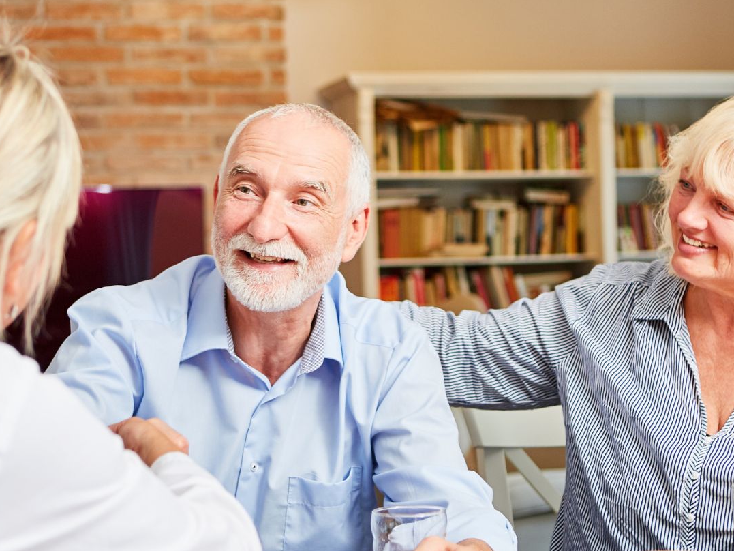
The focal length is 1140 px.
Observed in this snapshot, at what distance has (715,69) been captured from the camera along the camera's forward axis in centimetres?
550

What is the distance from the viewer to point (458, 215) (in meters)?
5.12

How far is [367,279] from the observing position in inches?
192

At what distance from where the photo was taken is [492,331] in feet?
6.47

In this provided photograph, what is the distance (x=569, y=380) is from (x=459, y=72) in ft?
11.2

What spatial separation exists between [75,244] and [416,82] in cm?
159

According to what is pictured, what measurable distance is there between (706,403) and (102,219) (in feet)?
11.7

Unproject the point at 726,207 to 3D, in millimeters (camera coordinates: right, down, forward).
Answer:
(592, -112, 1843)

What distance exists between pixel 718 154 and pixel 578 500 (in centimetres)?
63

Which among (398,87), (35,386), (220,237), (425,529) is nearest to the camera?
(35,386)

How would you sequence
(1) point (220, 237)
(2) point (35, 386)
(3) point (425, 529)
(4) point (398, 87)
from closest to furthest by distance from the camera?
(2) point (35, 386)
(3) point (425, 529)
(1) point (220, 237)
(4) point (398, 87)

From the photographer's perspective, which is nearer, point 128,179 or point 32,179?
point 32,179

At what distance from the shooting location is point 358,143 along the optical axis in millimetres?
1879

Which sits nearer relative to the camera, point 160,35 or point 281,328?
point 281,328

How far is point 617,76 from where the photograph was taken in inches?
195

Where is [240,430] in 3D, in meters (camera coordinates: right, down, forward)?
(-0.19, 0.23, 1.73)

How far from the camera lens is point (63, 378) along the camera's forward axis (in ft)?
5.37

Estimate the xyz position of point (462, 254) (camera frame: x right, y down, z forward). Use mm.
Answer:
(424, -92, 5052)

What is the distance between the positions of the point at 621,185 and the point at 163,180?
6.91ft

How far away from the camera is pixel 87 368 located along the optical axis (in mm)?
1670

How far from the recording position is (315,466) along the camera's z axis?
171 cm

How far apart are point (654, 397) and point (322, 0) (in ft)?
12.5

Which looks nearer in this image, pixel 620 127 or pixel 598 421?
pixel 598 421
